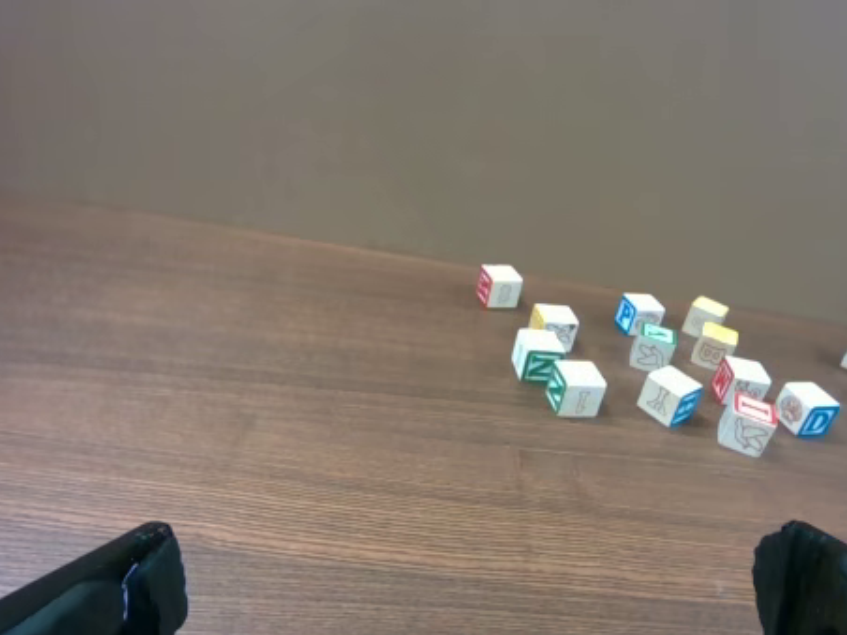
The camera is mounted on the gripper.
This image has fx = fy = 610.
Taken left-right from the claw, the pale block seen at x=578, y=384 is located 66 millimetres to the right.
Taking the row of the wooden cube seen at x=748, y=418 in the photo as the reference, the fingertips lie below it.
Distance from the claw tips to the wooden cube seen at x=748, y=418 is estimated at 377 millimetres.
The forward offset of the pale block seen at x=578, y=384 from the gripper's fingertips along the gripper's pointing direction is 289 millimetres.
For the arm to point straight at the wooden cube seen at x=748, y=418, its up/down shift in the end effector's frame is 164 millimetres down.
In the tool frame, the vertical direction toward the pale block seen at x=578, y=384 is down.
